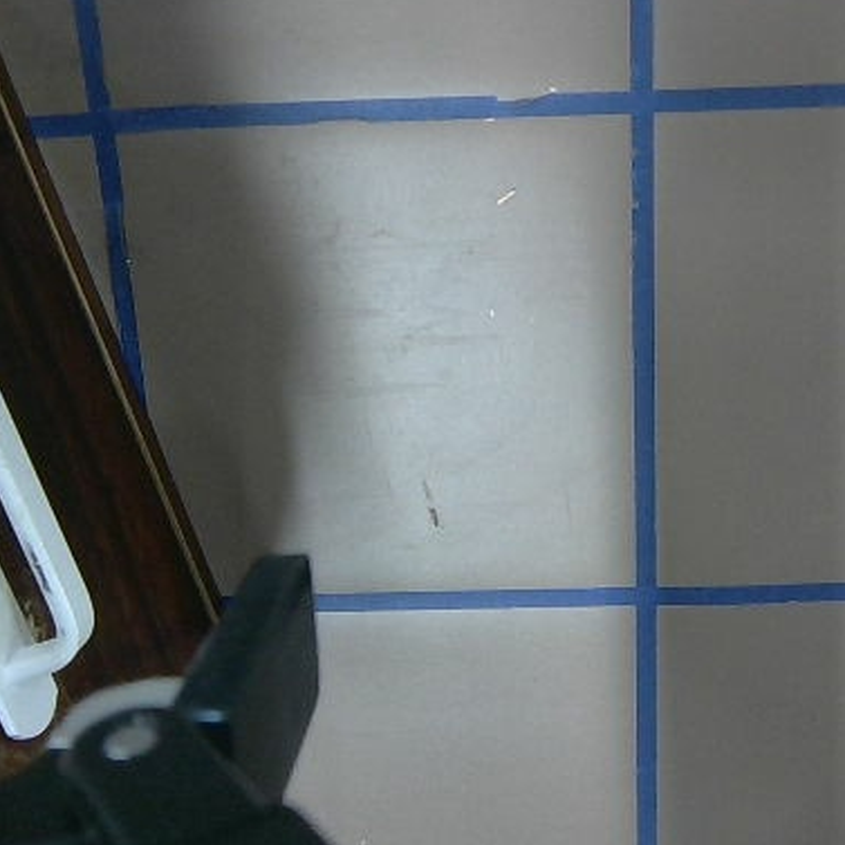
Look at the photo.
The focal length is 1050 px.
Lining up with the long white bar handle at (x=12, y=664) — what's the left/right and up/down move for the gripper? Use a full sentence. Answer: The lateral and vertical move bringing the gripper in line with the long white bar handle is 7.5 in left and 4.3 in down.
What's the remaining forward stroke to the long white bar handle? Use a full sentence. Answer: The long white bar handle lies ahead of the gripper tips, along the gripper axis, by 6.2 in.
